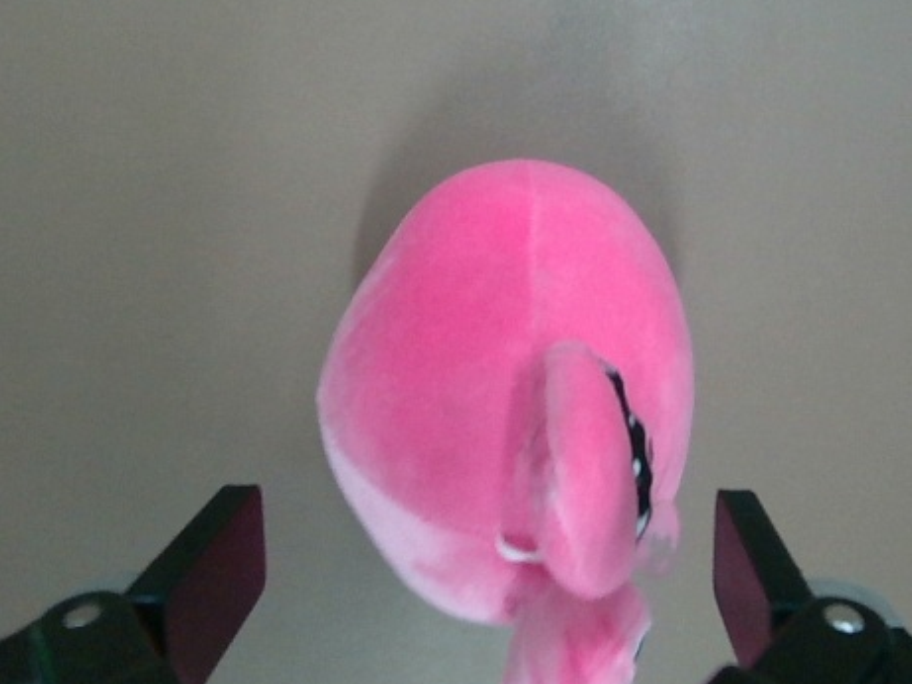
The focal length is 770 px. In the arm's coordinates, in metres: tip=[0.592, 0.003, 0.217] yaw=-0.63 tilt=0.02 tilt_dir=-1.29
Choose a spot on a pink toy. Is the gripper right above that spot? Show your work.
Pink toy: pixel (505, 388)
Spot straight below the gripper: (502, 442)
Error right in the image ≈ 0.001 m
Error up in the image ≈ 0.016 m
Image right, in the arm's axes = (cos(yaw), sin(yaw)) = (cos(-0.63), sin(-0.63)) = (0.808, -0.589)
Image up, in the arm's axes = (-sin(yaw), cos(yaw)) = (0.589, 0.808)
Move = error right · image right + error up · image up = 0.001 · (0.808, -0.589) + 0.016 · (0.589, 0.808) = (0.010, 0.012) m
New position = tip + move = (0.592, 0.003) + (0.010, 0.012) = (0.602, 0.015) m
Length of the move = √(0.010² + 0.012²) = 0.016 m
Lined up (within 0.02 m)? 0.016 < 0.02, so yes
